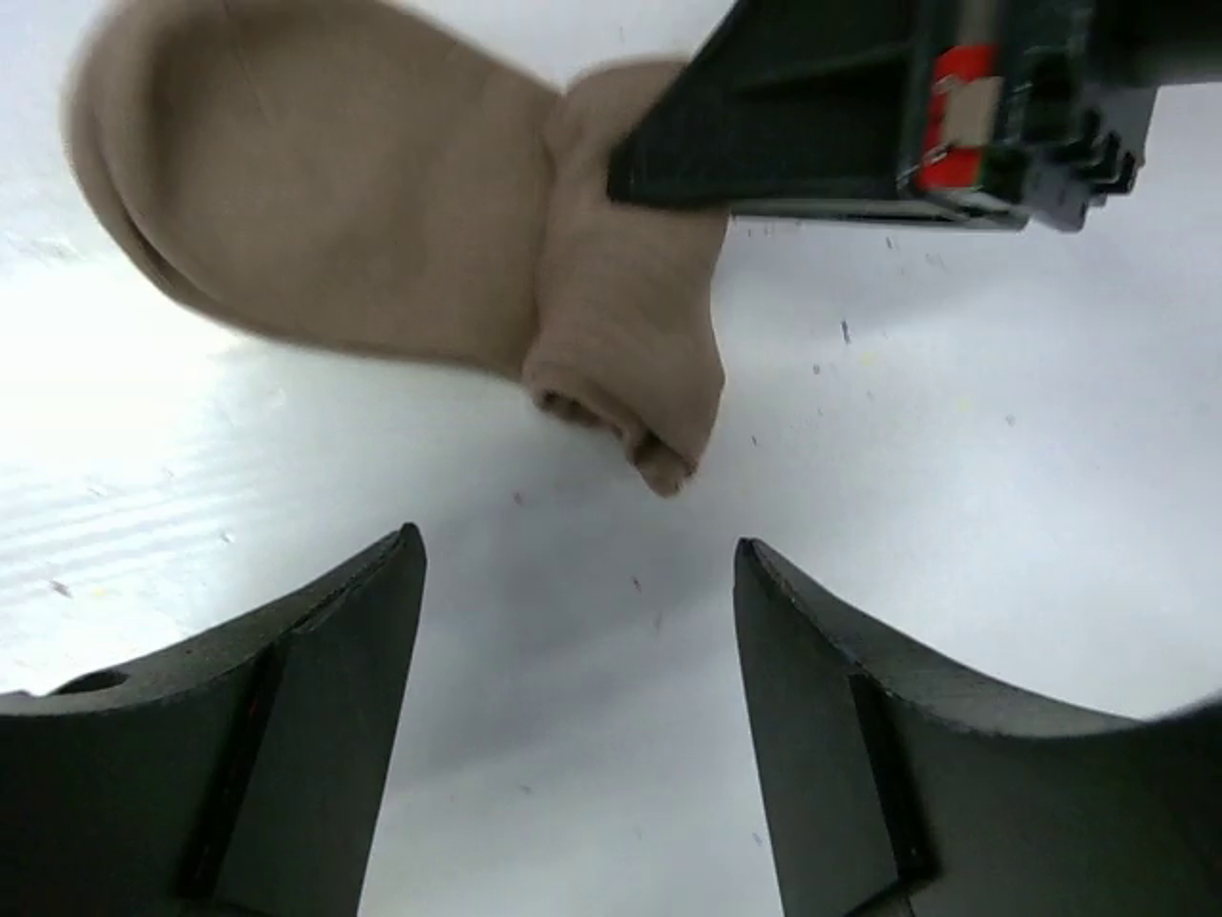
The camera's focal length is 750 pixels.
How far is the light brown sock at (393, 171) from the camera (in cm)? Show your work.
True span ≈ 14.6 cm
Edges: (86, 52), (707, 294)
Apparent span = √((707 − 86)² + (294 − 52)²) = 666 px
Distance = focal length × true span ÷ apparent span = 750 × 14.6 ÷ 666 = 16.4 cm
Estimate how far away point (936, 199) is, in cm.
12.2
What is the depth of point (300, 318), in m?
0.178
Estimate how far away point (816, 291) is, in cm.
23.2
